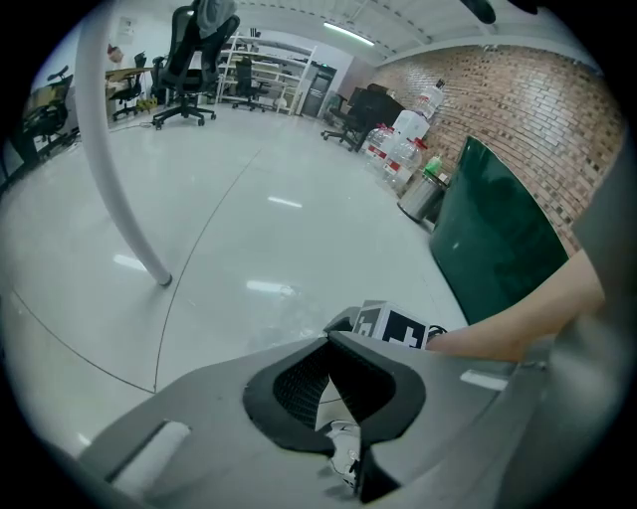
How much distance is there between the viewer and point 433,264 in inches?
27.11

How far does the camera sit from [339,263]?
17.05 inches

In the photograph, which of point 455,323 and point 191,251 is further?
point 455,323

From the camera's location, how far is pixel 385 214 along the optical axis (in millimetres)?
812

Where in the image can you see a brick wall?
(518, 90)

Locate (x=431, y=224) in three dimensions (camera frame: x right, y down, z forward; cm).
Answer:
(97.0, -29.7, 115.0)

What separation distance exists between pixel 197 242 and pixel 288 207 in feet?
1.005

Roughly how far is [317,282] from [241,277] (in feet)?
0.572

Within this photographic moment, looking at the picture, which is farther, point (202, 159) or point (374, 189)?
point (374, 189)

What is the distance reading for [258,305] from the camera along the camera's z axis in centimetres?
27.9

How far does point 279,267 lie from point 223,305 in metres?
0.147

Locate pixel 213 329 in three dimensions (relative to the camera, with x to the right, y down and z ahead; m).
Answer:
(-0.191, 0.127, 0.218)

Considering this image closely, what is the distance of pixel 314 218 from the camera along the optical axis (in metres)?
0.519

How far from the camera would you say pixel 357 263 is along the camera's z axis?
1.516 feet

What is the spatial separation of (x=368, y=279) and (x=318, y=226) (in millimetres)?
240

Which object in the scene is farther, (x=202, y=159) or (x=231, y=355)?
(x=202, y=159)

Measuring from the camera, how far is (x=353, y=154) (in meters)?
1.713

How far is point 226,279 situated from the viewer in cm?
28.1
